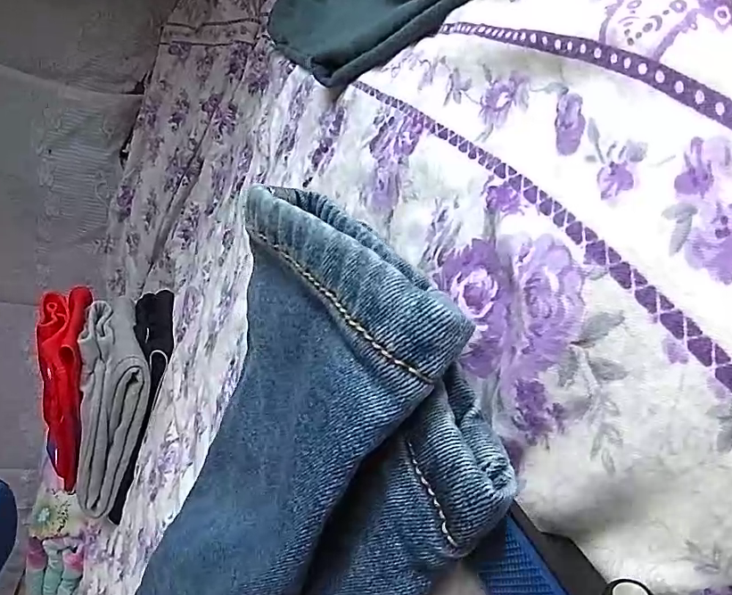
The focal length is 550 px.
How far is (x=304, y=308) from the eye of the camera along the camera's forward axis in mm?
128

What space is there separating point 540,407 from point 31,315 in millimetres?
1109

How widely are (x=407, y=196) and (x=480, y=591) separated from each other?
4.40 inches

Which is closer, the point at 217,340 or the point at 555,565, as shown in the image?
the point at 555,565

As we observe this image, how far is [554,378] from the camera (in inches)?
3.77

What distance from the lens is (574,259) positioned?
0.321ft

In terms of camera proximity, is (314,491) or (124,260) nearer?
(314,491)

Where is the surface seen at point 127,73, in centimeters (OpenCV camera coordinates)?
(-37.1, -37.6, 78.5)

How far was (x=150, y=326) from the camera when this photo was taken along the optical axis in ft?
2.060

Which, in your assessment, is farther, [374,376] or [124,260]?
[124,260]

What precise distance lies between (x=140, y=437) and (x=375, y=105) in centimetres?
52.2

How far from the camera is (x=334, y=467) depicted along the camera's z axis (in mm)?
108

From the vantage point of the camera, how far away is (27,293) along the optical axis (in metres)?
0.932

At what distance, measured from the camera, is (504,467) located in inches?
3.67

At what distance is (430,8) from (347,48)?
0.221 ft

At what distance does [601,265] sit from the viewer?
9.2cm

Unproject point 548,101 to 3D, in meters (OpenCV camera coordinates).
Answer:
(0.043, -0.044, 0.115)
